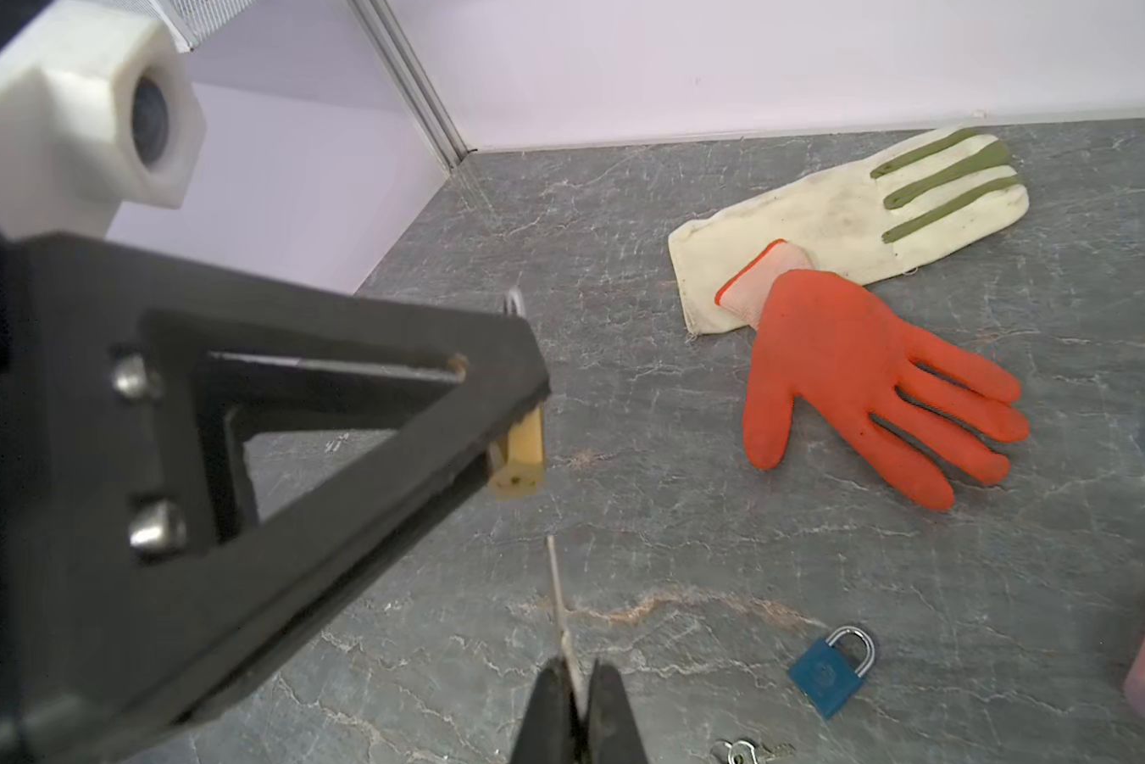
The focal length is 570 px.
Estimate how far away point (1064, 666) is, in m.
0.254
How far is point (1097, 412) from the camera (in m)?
0.308
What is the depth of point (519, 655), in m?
0.356
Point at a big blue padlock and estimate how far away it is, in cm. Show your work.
Pixel: (826, 677)
Edge pixels: (807, 695), (868, 634)
Apparent span = sqrt((868 - 807)**2 + (695 - 634)**2) = 86 px
Real span ~ 4.4 cm
Depth = focal length * real span / apparent span = 570 * 4.4 / 86 = 29.2 cm
